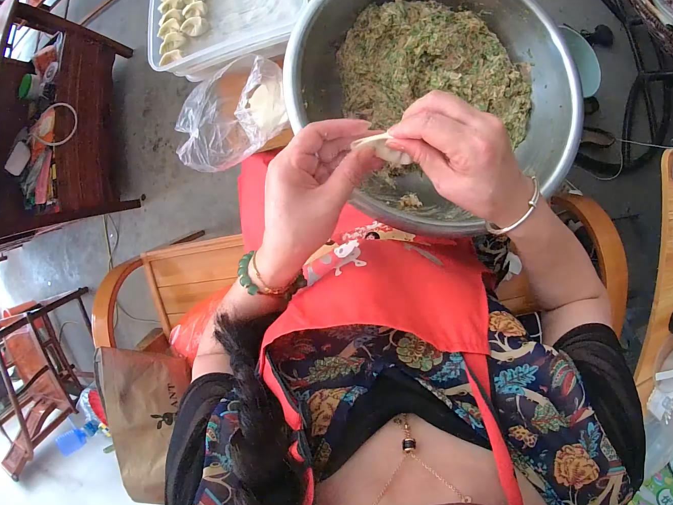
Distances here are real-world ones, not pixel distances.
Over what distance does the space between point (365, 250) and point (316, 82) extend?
239 mm

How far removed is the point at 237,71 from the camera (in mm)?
429

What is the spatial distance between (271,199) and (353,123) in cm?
8.9

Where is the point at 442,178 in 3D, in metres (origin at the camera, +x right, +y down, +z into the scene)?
(0.080, -0.056, 0.222)

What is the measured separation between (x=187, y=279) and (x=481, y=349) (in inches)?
33.36

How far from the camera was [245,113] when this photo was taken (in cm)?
37.8

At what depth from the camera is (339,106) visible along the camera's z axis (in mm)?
433

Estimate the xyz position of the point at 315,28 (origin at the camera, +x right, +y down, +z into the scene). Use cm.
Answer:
(-3.0, -27.8, 31.6)

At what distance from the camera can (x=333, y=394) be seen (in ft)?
0.658

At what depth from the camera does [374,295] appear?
232 mm

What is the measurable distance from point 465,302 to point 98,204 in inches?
47.42

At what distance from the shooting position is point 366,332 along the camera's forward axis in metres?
0.250

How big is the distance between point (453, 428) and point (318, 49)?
0.434m

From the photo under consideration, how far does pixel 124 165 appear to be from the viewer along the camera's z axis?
39.94 inches

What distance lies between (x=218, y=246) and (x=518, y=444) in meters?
0.641

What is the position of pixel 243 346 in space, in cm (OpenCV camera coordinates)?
(-7.7, 7.8, 24.3)

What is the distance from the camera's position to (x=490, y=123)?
0.594 ft

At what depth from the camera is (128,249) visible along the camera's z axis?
112.9 centimetres
